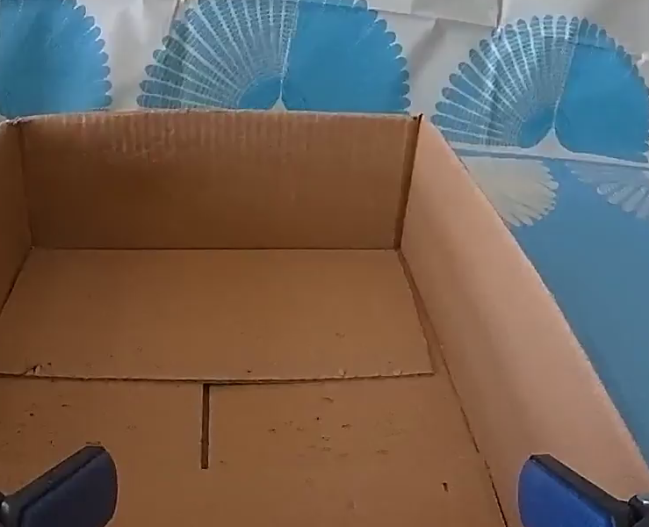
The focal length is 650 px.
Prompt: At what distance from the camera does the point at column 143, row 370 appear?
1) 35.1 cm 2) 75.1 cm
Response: 1

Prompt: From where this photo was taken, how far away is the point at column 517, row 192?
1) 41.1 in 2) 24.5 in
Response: 2

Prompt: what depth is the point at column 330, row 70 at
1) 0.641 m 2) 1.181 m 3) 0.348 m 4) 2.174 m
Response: 1

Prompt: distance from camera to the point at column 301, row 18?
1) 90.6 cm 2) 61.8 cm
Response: 2

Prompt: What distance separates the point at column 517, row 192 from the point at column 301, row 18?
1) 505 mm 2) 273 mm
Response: 2

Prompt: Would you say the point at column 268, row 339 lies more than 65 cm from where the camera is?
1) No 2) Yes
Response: 1

